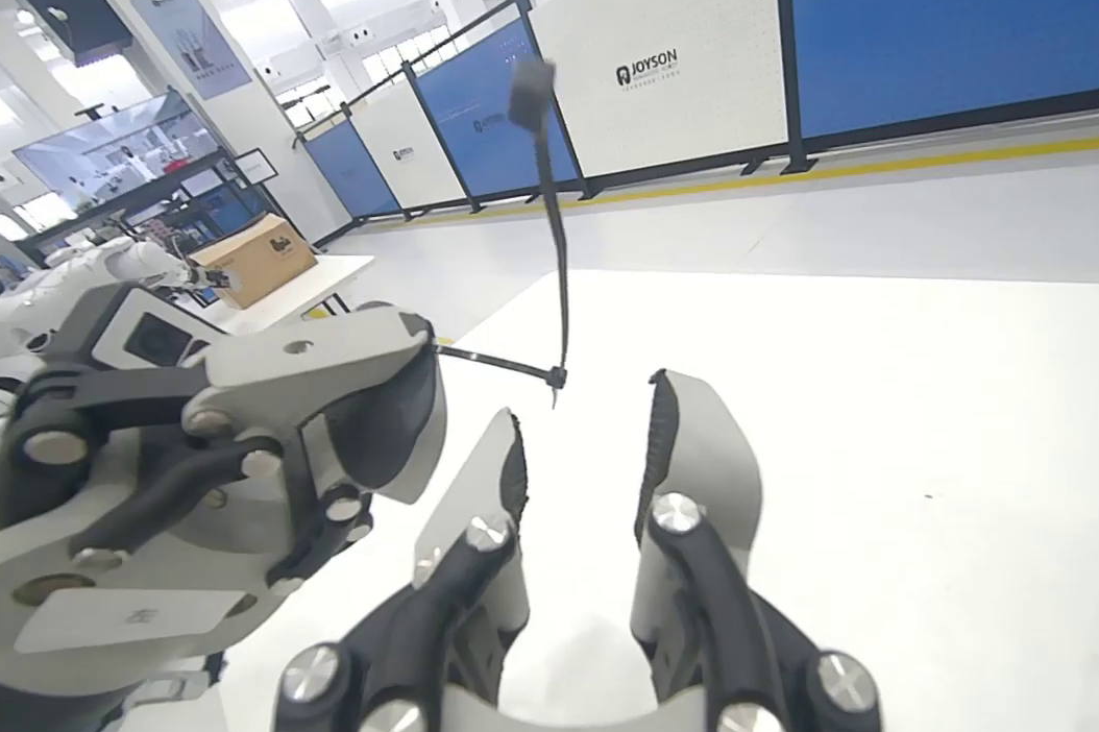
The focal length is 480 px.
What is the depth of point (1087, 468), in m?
0.245
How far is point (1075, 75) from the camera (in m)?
1.545
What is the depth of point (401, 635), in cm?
6.9
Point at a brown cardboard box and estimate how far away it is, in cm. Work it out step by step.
Location: (263, 255)
Opposite edges: (238, 233), (273, 289)
Apparent span = sqrt((273 - 238)^2 + (289 - 233)^2) = 66 px
Real span ≈ 20.4 cm
Depth = focal length * real span / apparent span = 480 * 20.4 / 66 = 148.4 cm
